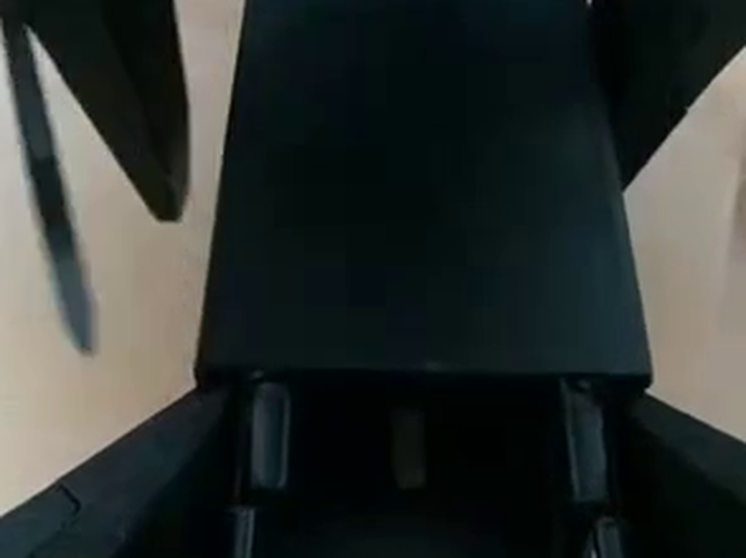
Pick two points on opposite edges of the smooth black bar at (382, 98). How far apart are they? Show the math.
Actual size ~ 4.7 cm
Edges: (234, 96), (602, 102)
Size in the image = sqrt((602 - 234)**2 + (102 - 96)**2) = 368 px
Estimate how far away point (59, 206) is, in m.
0.16
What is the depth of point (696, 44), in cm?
11.0
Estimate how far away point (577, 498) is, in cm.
8.7
